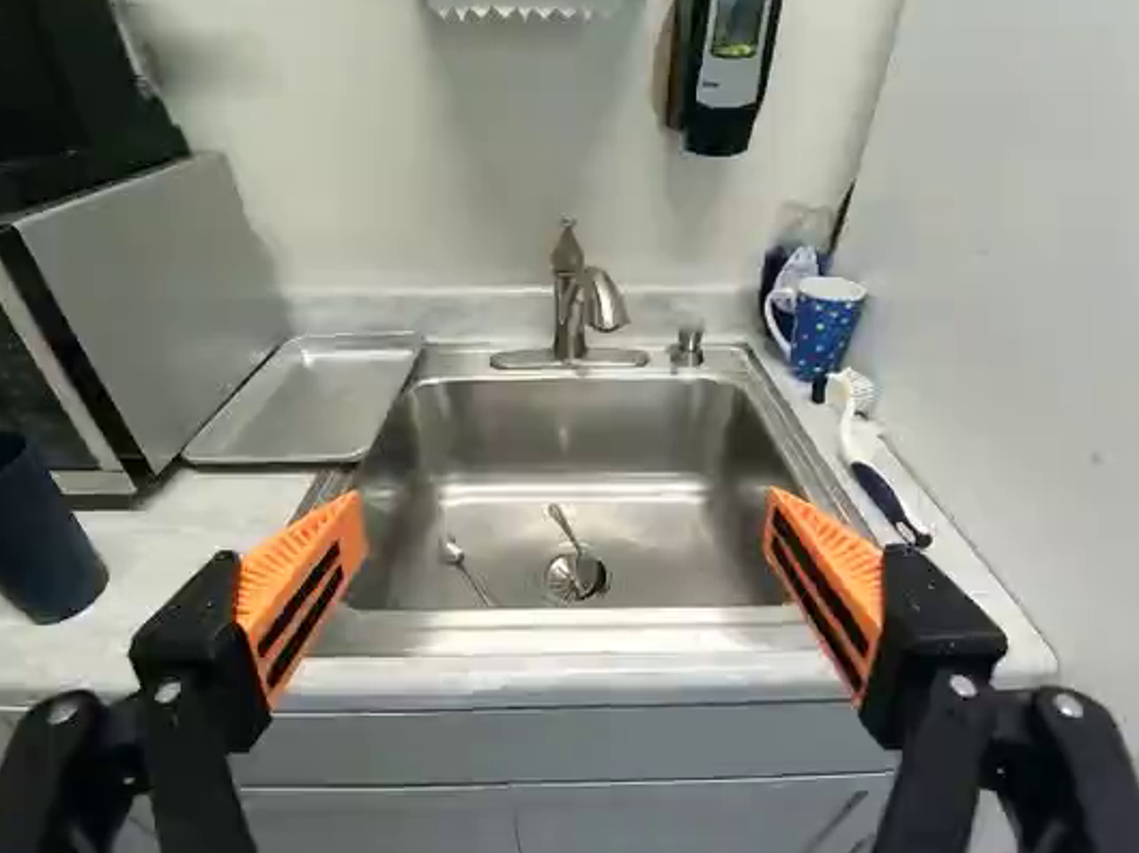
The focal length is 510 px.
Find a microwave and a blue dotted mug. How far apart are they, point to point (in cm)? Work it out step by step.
Microwave: pixel (91, 323), depth ~ 46.1 cm
Blue dotted mug: pixel (830, 301), depth ~ 65.5 cm
Difference in the image plane ~ 78.1 cm
Depth difference = 65.5 - 46.1 = 19.4 cm
Straight-line distance = sqrt(difference in the image plane**2 + depth difference**2) = sqrt(78.1**2 + 19.4**2) = 80.5 cm
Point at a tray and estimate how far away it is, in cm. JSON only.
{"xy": [314, 407], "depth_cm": 70.1}
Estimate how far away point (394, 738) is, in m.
0.433
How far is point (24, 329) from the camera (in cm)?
42.3
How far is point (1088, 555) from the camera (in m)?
0.375
